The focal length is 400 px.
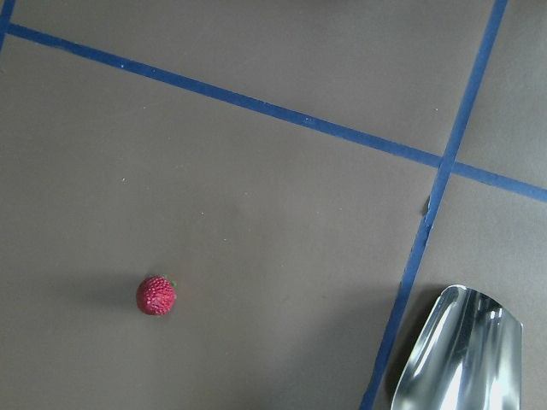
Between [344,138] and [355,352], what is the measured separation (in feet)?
0.59

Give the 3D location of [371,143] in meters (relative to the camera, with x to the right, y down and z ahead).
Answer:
(0.081, -0.051, 0.329)

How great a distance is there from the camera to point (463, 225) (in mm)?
328

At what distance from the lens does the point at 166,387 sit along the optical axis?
1.122ft

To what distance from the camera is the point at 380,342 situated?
333 millimetres

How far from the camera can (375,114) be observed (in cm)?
32.9

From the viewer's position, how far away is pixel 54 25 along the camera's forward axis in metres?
0.34

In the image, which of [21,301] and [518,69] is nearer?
[518,69]

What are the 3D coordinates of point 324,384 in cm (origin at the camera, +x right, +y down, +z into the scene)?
(4.2, 15.4, 33.6)

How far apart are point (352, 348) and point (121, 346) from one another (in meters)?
0.20

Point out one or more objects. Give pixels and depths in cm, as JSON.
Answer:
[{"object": "metal scoop", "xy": [456, 354], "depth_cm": 31.5}, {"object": "strawberry", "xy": [155, 296], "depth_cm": 31.4}]

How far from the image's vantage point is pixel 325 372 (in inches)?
13.23

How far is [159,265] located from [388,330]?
0.664 ft

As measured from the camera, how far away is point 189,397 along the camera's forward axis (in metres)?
0.34

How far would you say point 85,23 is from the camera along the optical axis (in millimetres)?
337

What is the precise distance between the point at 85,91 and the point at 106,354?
22.8 cm
